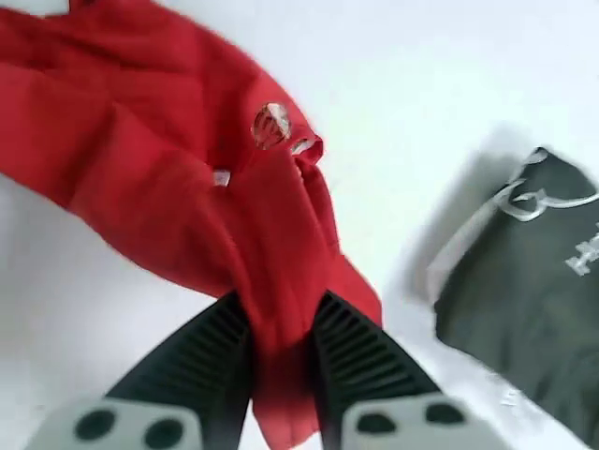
In three-dimensional space, how far apart are the spot at pixel (400, 53) and the spot at pixel (182, 297)? Tell me briefly.
=> They're about 9.2 in apart.
Tell me the distance between the camera and the spot at pixel (357, 105). Tell me briefly.
=> Roughly 12.1 in from the viewpoint.
Work out how far the spot at pixel (294, 88) is from the camera's viewpoint. Tell me briefly.
=> Its depth is about 11.7 in.
I'm trying to tell which is farther from the camera, the spot at pixel (400, 53) or the spot at pixel (342, 307). Tell me briefly.
=> I'd go with the spot at pixel (400, 53).
Along the viewing direction, how far away is the spot at pixel (182, 297)? Tell me briefly.
=> Looks like 10.8 in.
Estimate the real-world distance between the spot at pixel (428, 61) and the spot at pixel (294, 88). Tell me briefly.
=> Close to 4.2 in.
